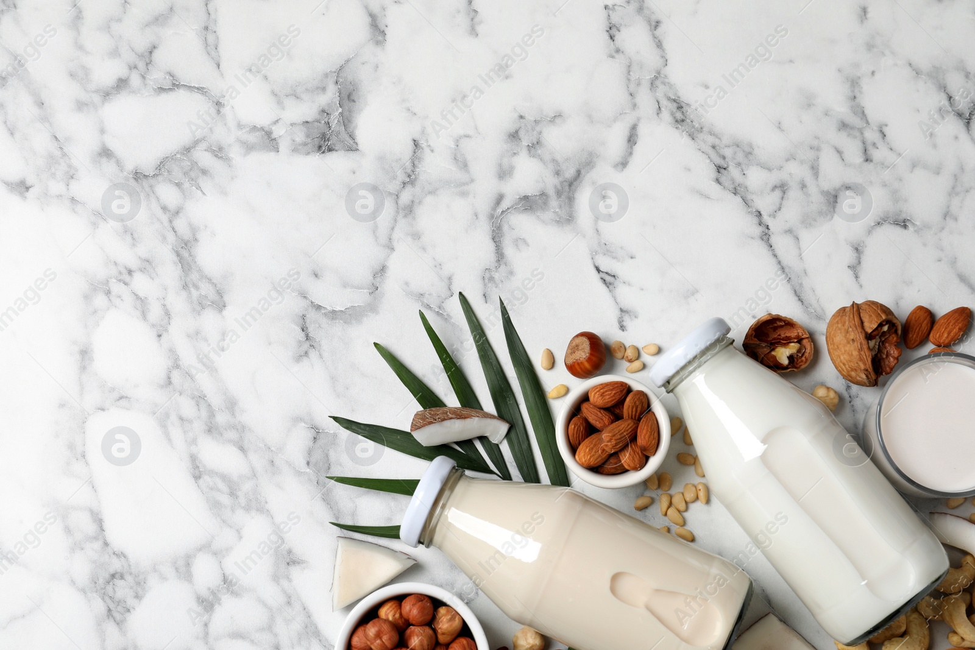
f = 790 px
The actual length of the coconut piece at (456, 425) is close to 0.05 m.
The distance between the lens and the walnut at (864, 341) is 0.40 m.
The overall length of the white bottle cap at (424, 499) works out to 0.04 m.
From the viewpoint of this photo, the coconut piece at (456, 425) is 0.41 m away.
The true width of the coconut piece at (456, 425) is 0.02 m.
